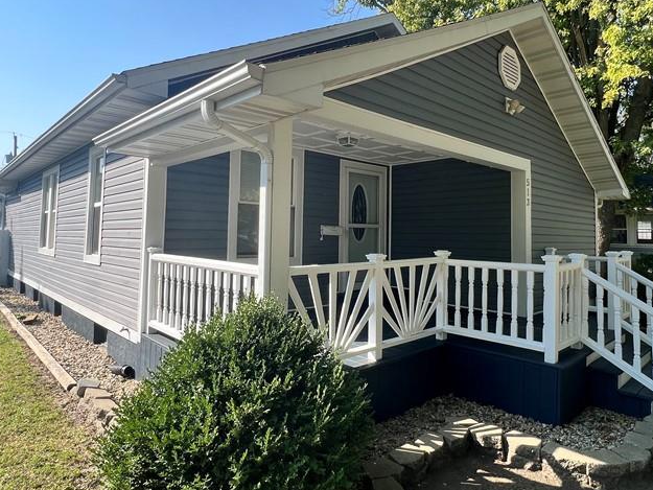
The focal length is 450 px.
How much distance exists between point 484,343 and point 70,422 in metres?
4.26

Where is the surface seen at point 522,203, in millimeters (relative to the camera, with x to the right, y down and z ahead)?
(2853, -623, 6290)

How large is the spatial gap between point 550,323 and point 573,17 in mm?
12444

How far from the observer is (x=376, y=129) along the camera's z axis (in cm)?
420

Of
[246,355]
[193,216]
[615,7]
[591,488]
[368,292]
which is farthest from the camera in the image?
[615,7]

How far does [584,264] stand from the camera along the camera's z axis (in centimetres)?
489

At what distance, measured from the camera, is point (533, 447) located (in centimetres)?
369

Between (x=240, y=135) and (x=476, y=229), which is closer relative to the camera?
(x=240, y=135)

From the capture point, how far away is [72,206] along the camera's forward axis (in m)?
8.44

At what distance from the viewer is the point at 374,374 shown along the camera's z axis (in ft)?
13.8

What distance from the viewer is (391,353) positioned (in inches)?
176

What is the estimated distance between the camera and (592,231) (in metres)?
8.84

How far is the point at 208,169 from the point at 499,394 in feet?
14.0

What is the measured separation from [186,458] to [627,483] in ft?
10.7

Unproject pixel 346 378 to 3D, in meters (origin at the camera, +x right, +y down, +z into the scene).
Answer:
(0.13, 0.82, 2.85)

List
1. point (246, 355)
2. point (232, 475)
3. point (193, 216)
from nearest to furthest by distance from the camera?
1. point (232, 475)
2. point (246, 355)
3. point (193, 216)

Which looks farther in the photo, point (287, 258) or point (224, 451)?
point (287, 258)

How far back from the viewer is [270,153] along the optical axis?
138 inches

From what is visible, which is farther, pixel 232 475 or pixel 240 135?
pixel 240 135

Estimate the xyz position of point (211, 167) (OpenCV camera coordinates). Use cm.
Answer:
(-145, -101, 576)

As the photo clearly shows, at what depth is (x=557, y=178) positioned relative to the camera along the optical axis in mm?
7486

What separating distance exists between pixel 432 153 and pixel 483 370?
2.84 metres

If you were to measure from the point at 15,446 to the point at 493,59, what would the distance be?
6764 mm
